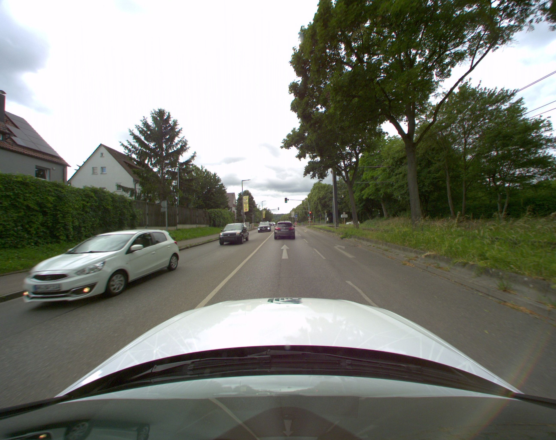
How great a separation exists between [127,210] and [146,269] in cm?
1210

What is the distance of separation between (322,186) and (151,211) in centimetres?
6133

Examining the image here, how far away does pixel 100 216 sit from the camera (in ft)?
42.5

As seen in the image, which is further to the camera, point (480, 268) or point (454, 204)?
point (454, 204)

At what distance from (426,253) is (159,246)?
28.4 feet

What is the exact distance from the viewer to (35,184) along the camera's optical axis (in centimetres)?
947

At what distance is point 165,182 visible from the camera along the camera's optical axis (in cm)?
2378

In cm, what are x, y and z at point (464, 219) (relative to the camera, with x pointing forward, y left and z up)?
(2114, -1855, -8)

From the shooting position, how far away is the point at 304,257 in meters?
8.42

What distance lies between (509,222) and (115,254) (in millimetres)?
23369

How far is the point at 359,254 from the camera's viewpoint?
883 cm

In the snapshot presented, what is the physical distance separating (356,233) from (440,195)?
17.2m

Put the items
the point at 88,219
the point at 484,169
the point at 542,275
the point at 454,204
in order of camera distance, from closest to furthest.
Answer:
1. the point at 542,275
2. the point at 88,219
3. the point at 484,169
4. the point at 454,204

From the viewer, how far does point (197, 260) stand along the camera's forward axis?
8741 millimetres

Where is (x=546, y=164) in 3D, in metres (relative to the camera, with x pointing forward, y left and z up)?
(17.16, -21.86, 4.44)

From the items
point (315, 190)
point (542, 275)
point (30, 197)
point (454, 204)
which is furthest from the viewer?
point (315, 190)

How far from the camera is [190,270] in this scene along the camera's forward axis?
22.9ft

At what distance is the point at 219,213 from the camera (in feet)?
112

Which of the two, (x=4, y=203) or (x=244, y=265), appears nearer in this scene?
(x=244, y=265)

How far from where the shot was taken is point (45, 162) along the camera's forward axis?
1975 cm

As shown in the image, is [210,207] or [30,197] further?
[210,207]

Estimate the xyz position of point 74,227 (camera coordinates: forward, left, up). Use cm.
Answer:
(1092, 1087, -45)

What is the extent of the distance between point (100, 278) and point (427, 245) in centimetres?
940
